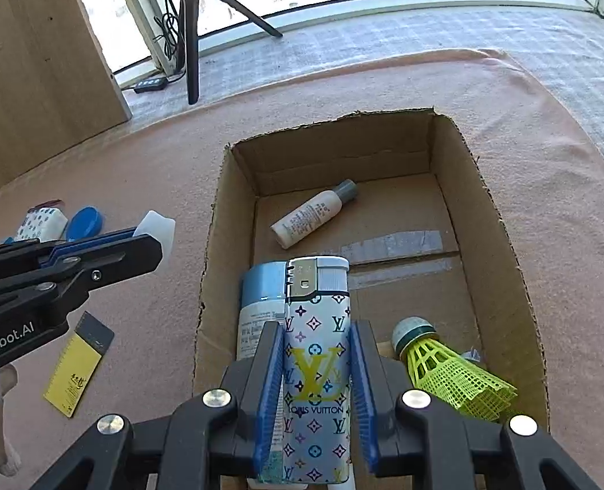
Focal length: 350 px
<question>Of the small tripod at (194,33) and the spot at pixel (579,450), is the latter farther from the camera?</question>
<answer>no</answer>
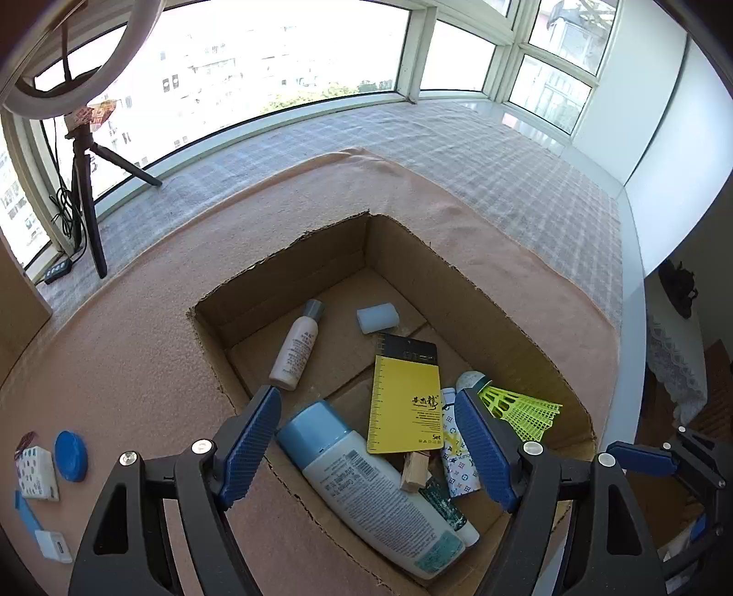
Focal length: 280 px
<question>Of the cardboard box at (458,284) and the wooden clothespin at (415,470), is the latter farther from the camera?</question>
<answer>no</answer>
